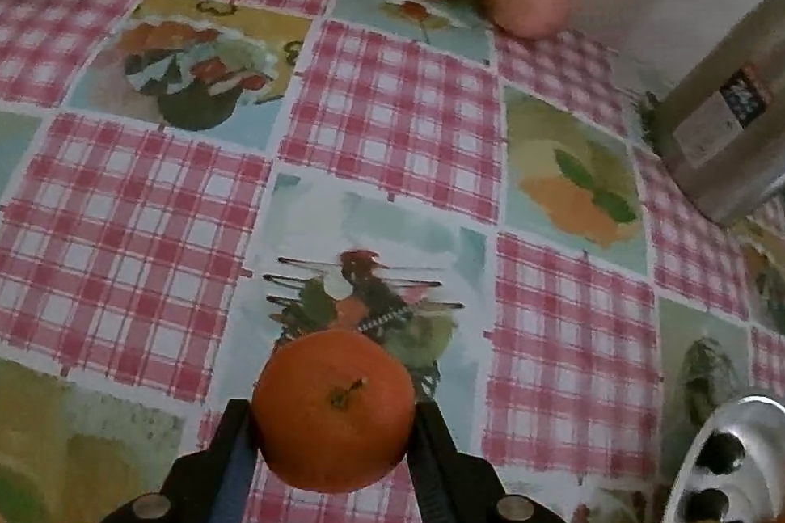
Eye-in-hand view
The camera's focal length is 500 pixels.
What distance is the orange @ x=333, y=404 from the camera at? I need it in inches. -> 4.0 inches
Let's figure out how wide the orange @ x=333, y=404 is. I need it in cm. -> 3.6 centimetres
